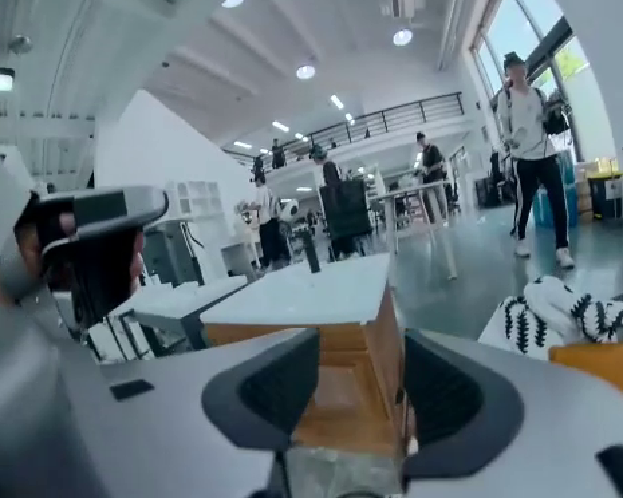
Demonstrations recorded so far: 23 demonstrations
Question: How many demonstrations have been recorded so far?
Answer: 23 demonstrations

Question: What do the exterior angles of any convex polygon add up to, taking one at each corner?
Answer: They always add up to 360 degrees.

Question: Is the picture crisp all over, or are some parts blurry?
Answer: Some parts are blurry, especially the close-up grey shapes at the lower left.

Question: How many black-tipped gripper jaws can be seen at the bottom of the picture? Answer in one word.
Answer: Two

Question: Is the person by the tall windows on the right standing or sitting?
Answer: Standing up

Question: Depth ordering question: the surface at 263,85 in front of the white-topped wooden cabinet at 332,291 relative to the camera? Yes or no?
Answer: no

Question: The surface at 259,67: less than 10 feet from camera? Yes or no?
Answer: no

